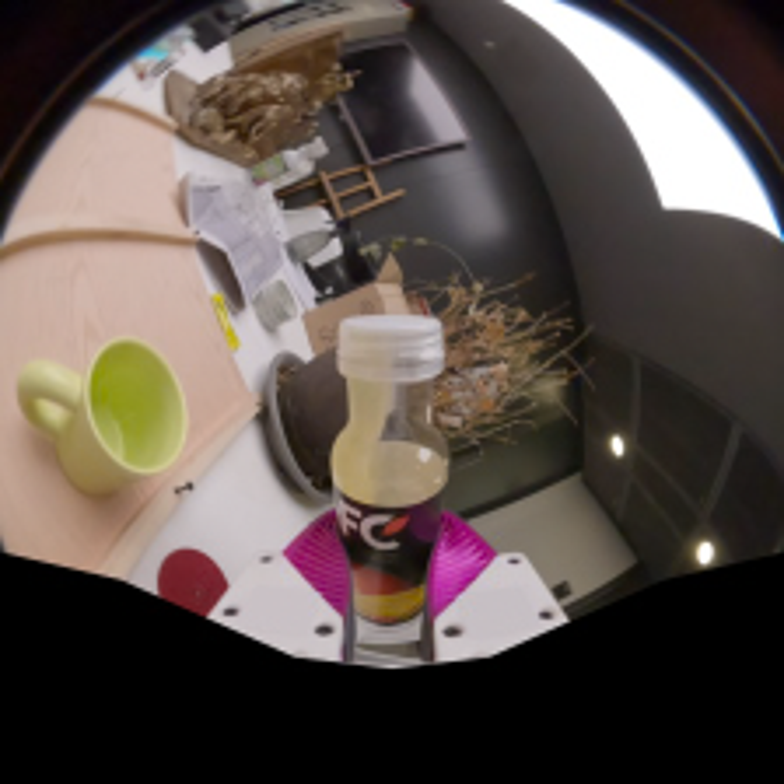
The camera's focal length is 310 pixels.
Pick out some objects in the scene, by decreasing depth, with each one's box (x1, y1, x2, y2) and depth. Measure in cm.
1. small wooden easel: [276, 164, 406, 220], 195.8 cm
2. cardboard box: [301, 259, 424, 357], 77.1 cm
3. white paper sheet: [186, 175, 287, 304], 49.7 cm
4. dark plant pot: [259, 354, 329, 500], 49.1 cm
5. dark plant pot: [276, 350, 346, 494], 43.1 cm
6. dark red disc: [158, 550, 228, 616], 17.8 cm

